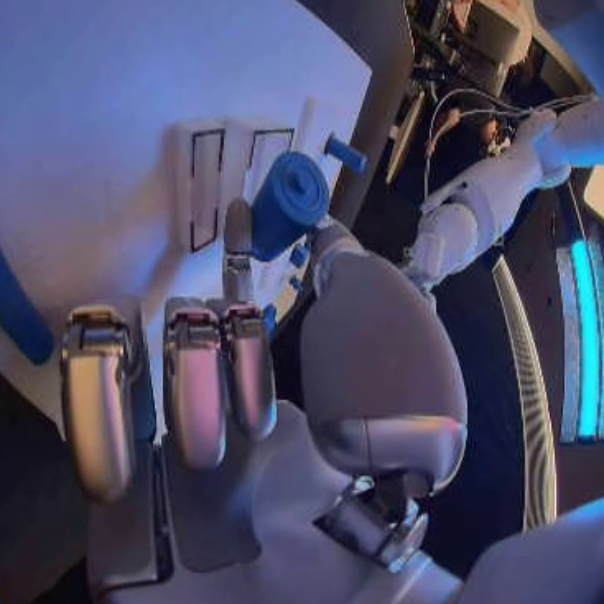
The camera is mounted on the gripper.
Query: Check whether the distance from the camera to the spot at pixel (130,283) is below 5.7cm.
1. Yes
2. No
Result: 2
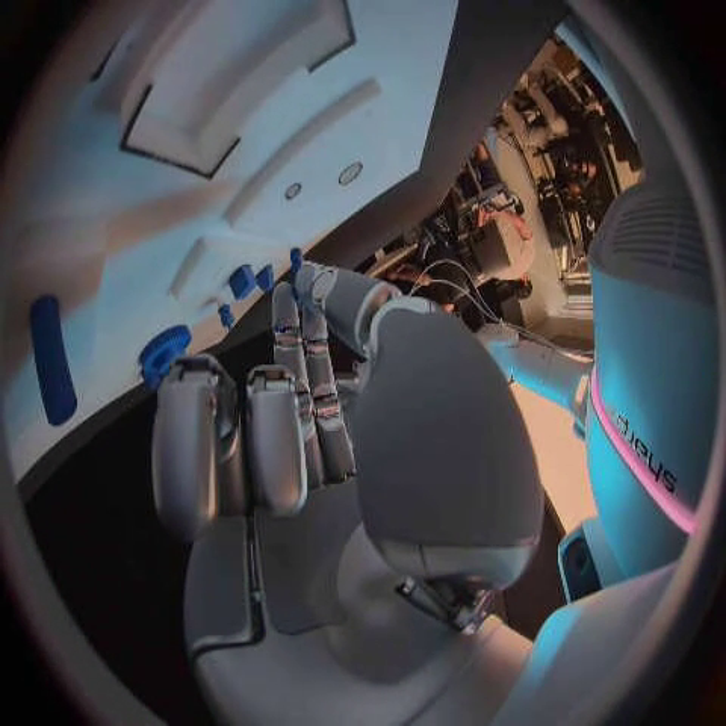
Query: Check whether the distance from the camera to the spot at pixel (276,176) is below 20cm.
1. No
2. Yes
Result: 2
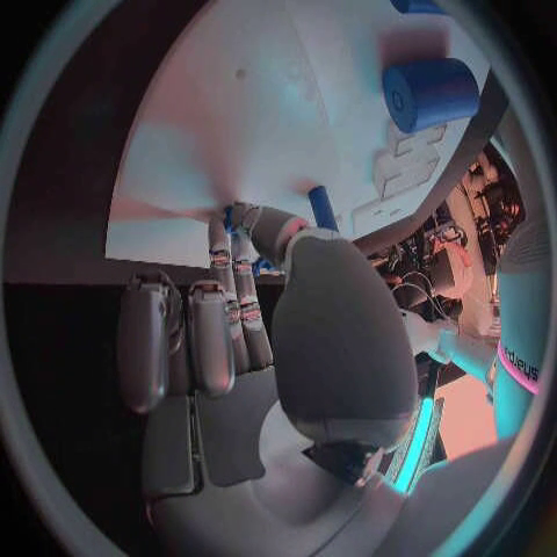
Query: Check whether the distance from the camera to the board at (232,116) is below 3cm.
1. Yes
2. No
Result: 2
